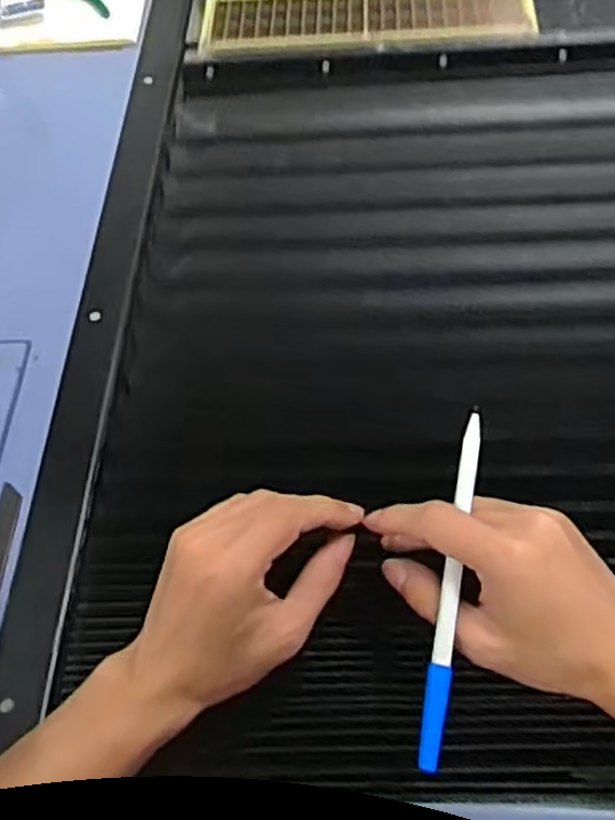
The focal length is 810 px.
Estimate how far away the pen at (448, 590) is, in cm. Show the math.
Edges: (472, 409), (428, 773)
Real span parallel to the image plane ~ 17.9 cm
Apparent span = sqrt((472 - 428)**2 + (773 - 409)**2) = 367 px
Distance = focal length * real span / apparent span = 810 * 17.9 / 367 = 39.5 cm
